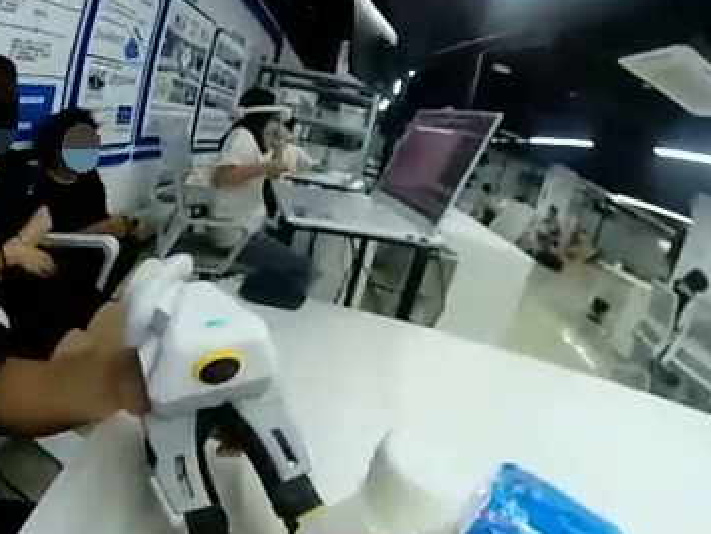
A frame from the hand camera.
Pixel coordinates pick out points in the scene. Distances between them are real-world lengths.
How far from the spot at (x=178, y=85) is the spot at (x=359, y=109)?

2.329 m

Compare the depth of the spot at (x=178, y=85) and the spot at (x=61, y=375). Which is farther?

the spot at (x=178, y=85)

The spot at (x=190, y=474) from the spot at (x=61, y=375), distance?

0.188 m

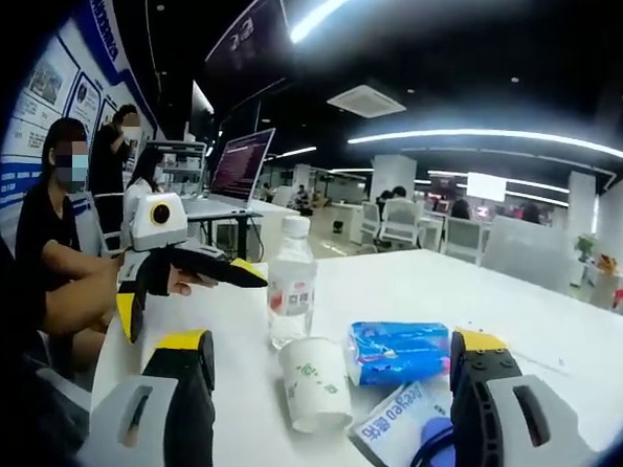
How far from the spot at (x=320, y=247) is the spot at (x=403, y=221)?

1.555 m

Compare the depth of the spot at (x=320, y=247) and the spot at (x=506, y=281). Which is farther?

the spot at (x=320, y=247)

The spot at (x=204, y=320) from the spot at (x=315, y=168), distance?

5.281 m

